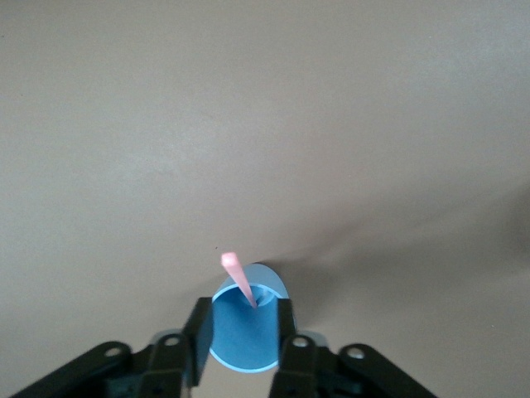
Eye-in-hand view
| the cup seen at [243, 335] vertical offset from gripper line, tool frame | Down by 8.9 centimeters |
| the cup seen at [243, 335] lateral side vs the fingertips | Left |
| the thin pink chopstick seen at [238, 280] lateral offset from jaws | Left by 0.9 centimeters |
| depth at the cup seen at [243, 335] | 31.2 centimeters |
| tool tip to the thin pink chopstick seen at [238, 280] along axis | 6.3 centimeters |
